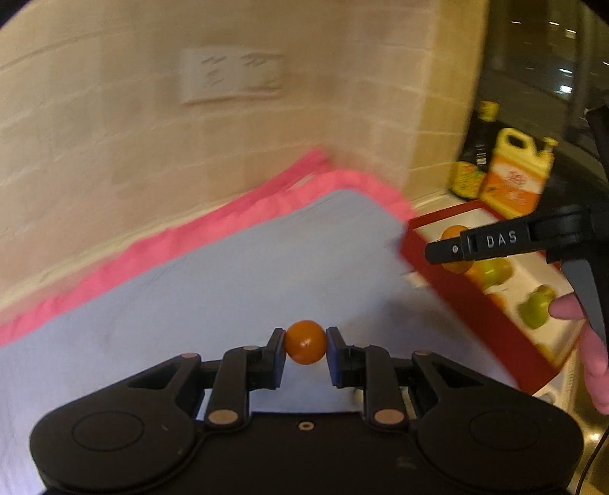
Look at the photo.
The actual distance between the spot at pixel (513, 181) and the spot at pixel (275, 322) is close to 62.7 centimetres.
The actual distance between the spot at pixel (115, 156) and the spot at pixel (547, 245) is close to 45.0 centimetres.
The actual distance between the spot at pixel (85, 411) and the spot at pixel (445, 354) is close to 34.6 centimetres.
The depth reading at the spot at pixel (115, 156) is 30.2 centimetres.
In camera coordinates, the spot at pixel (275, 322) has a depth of 32.1 centimetres.
